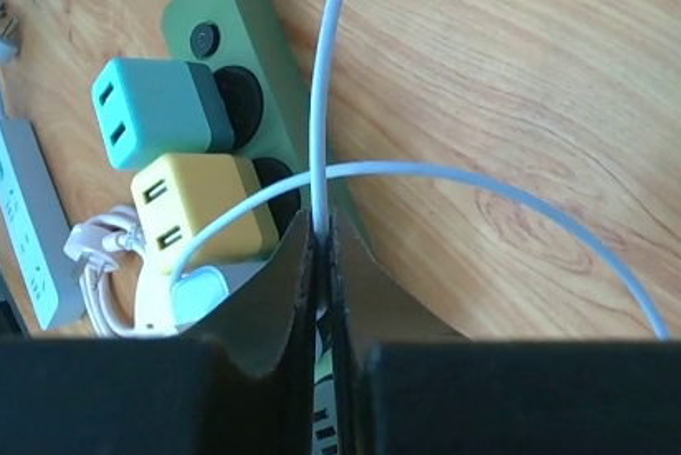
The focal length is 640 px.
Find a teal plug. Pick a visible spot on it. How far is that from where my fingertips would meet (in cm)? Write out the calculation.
Where the fingertips would meet: pixel (325, 230), depth ≈ 14.9 cm
Teal plug: pixel (159, 108), depth ≈ 24.2 cm
Forward = object depth − fingertip depth = 24.2 − 14.9 = 9.3 cm
Right of the fingertips ≈ -6.3 cm
Down from the fingertips ≈ -3.3 cm
Distance = √(forward² + right² + down²) = √(9.3² + (-6.3)² + (-3.3)²) = 11.7 cm
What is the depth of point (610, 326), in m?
0.195
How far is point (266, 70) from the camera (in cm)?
25.3
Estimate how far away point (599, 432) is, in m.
0.031
